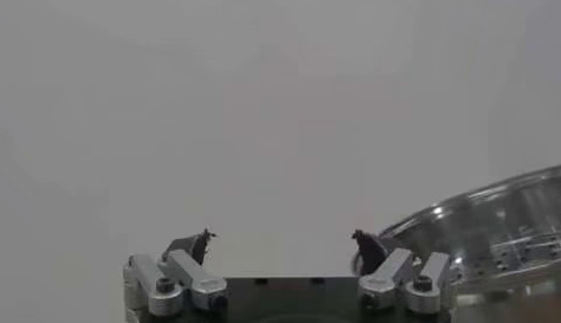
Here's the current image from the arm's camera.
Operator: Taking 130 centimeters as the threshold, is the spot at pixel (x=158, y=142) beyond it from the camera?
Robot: Nope
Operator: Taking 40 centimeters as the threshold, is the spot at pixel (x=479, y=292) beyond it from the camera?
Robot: Nope
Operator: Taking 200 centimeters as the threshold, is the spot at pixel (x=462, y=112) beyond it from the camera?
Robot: Nope
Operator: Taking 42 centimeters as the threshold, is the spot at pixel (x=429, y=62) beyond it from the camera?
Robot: Yep
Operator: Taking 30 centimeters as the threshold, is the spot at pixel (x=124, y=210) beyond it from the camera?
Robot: Yep
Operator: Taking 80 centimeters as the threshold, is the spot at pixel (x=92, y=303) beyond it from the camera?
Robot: Nope
